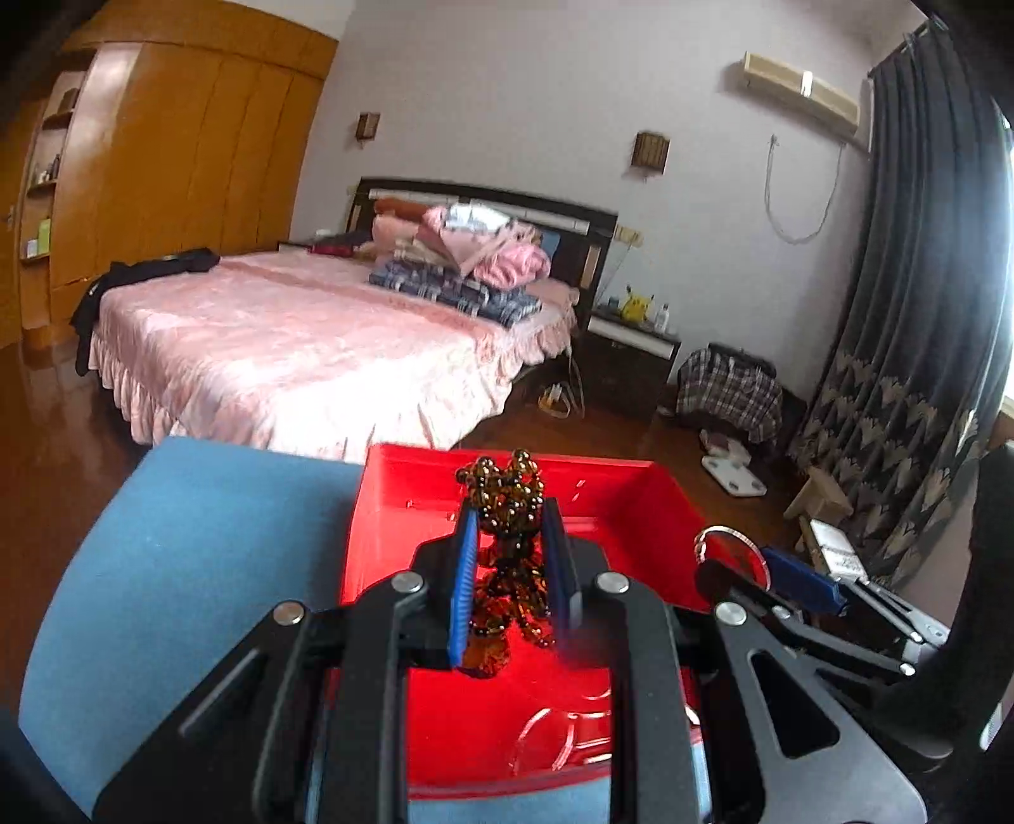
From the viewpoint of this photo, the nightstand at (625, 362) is 1.90 m away.
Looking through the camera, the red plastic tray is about 0.17 m away.
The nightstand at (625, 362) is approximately 0.50 m in width.
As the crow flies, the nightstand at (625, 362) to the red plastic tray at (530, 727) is 1.88 m.
